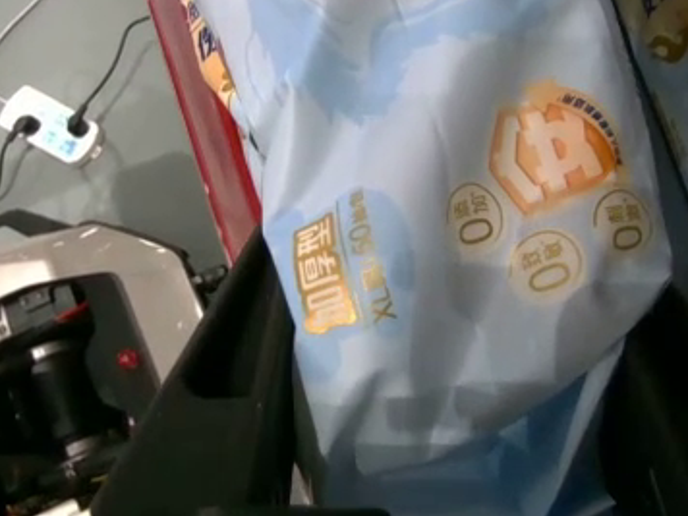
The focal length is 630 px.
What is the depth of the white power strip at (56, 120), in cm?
114.2
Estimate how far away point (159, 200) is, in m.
1.125
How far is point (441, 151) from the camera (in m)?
0.085
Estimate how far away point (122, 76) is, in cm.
117.1
